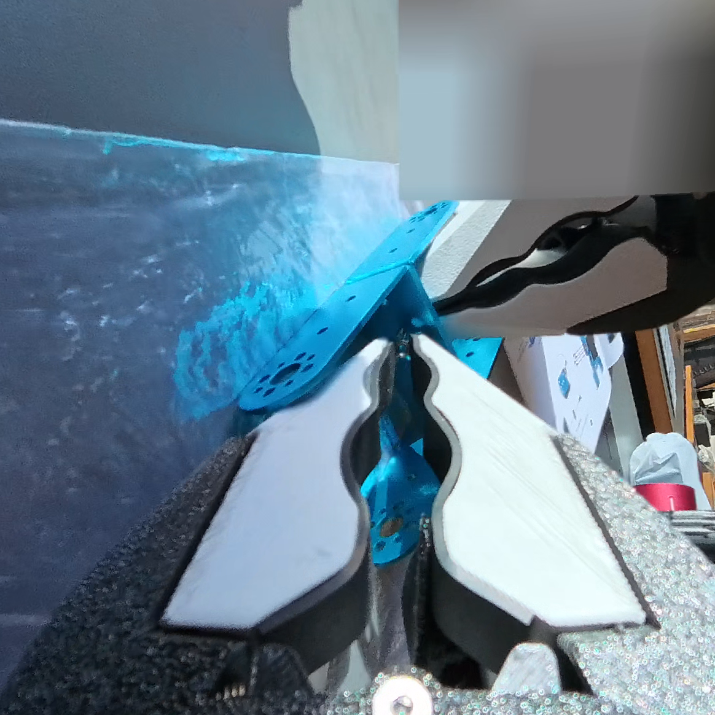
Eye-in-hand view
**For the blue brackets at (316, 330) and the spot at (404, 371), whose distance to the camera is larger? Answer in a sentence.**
Comparing the blue brackets at (316, 330) with the spot at (404, 371), the object at greater depth is the spot at (404, 371).

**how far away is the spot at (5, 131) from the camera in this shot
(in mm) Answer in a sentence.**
The spot at (5, 131) sits 96 mm from the camera.

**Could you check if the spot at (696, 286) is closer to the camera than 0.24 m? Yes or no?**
Yes.

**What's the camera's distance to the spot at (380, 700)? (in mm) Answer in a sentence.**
In camera coordinates, the spot at (380, 700) has a depth of 50 mm.

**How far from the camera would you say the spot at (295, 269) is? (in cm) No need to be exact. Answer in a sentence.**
The range from the camera to the spot at (295, 269) is 15 cm.

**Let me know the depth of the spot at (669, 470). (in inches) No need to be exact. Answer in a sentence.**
Relative to the camera, the spot at (669, 470) sits at a depth of 18 in.

